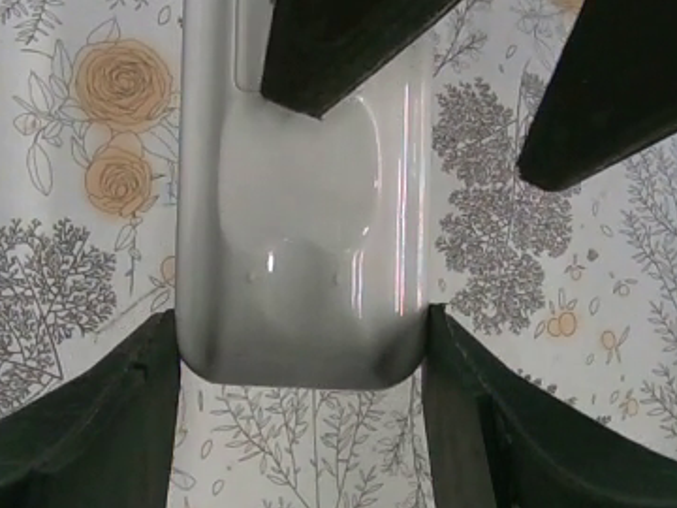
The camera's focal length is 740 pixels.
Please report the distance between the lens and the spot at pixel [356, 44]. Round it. 11 centimeters.
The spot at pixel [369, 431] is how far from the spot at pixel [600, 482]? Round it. 25 centimeters.
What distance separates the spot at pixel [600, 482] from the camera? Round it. 7 centimeters.
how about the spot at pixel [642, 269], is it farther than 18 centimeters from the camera Yes.
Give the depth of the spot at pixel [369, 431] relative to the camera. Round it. 31 centimeters.
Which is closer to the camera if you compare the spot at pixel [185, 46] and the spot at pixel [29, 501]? The spot at pixel [29, 501].
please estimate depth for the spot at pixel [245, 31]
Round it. 13 centimeters.
